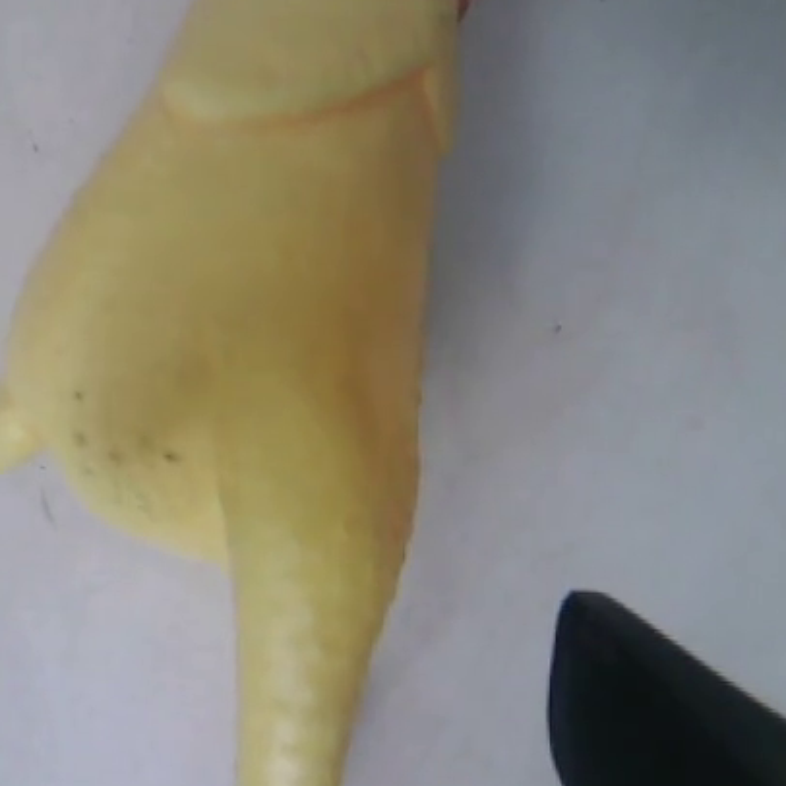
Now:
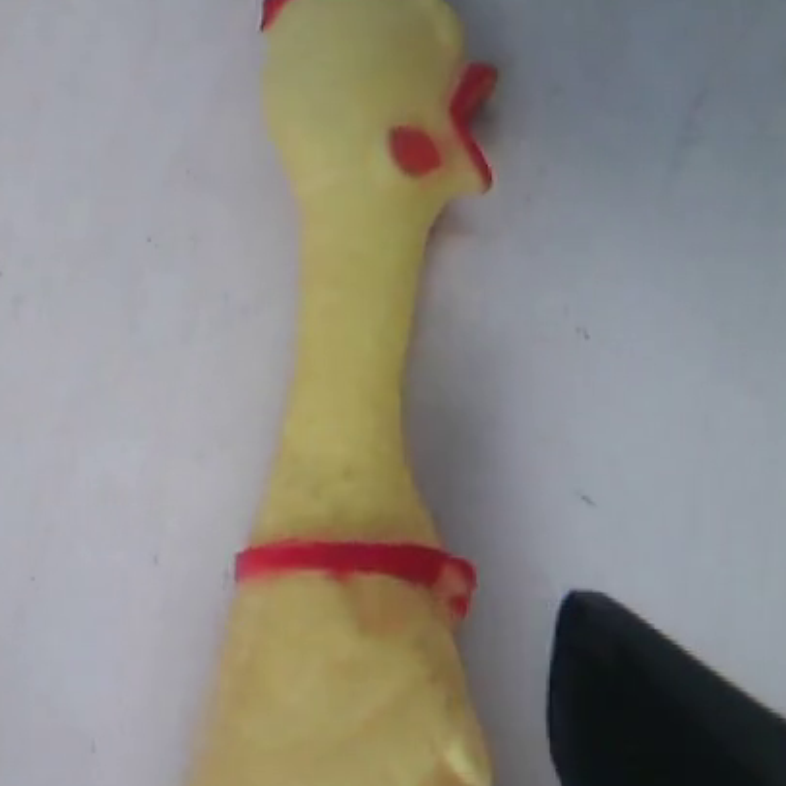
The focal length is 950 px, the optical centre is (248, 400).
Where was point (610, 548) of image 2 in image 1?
[605, 39]
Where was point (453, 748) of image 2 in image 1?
[431, 73]
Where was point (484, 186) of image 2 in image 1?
out of view
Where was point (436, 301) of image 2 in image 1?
out of view
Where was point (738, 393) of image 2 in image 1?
out of view
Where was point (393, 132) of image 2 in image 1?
out of view
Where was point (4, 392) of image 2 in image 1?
out of view
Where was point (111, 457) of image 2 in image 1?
out of view
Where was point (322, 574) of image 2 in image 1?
out of view
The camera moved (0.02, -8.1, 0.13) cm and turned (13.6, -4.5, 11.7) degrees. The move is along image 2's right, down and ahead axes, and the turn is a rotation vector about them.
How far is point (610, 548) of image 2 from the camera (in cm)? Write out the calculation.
Same point in image 1: (605, 39)
Lens distortion: small
Corrected for the turn = (605, 39) rotated by (-13.6, 4.5, -11.7) degrees = (609, 204)
Disparity in y = 204 - 548 = -344 px
Pixels from centre = 204 - 400 = -196 px
Depth = (focal length * move down - pixels from centre * move ahead) / disparity = (950 * (-8.1) - (-196) * 0.13) / (-344) = (-7695 - (-25.48)) / (-344) = -7669.52 / (-344) = 22.3 cm
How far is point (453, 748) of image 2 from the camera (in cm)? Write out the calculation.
Same point in image 1: (431, 73)
Lens distortion: small
Corrected for the turn = (431, 73) rotated by (-13.6, 4.5, -11.7) degrees = (452, 270)
Disparity in y = 270 - 748 = -478 px
Pixels from centre = 270 - 400 = -130 px
Depth = (focal length * move down - pixels from centre * move ahead) / disparity = (950 * (-8.1) - (-130) * 0.13) / (-478) = (-7695 - (-16.9)) / (-478) = -7678.1 / (-478) = 16.1 cm
